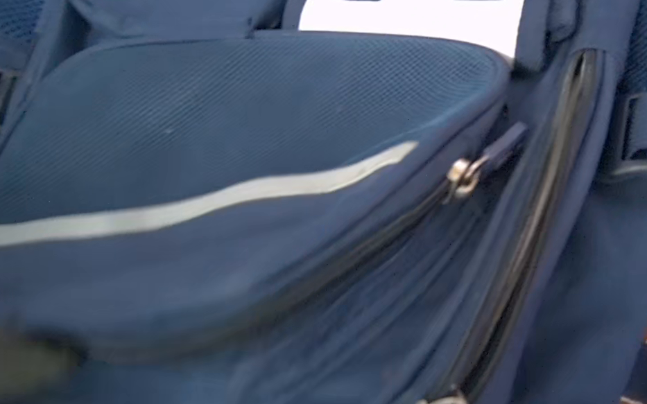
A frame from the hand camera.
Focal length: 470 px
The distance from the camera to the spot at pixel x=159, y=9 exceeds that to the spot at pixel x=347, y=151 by 84 mm.
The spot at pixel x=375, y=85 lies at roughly 134 mm from the camera.
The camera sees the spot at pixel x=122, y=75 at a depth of 181 mm.
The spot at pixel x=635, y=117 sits 138 mm from the camera.
